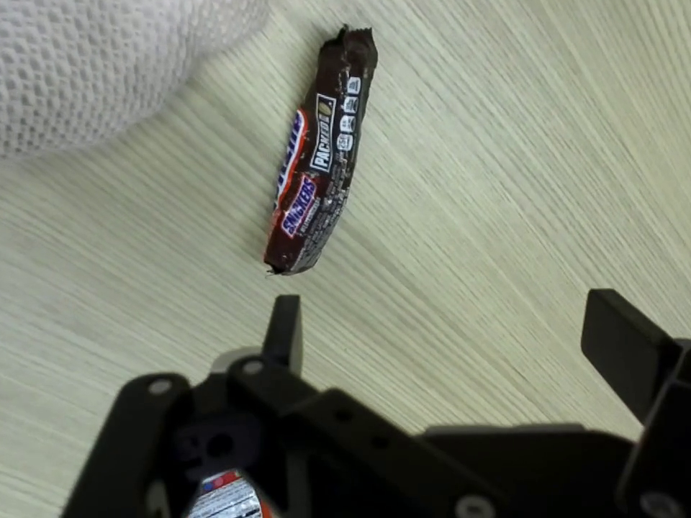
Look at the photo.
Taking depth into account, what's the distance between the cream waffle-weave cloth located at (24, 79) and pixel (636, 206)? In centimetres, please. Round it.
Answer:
35 cm
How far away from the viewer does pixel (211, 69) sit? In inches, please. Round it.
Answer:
10 in
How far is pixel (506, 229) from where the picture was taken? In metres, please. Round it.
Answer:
0.33 m
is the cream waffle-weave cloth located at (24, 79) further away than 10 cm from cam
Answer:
yes
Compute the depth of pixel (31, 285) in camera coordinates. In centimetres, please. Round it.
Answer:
26 cm
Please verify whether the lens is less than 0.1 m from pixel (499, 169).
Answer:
no
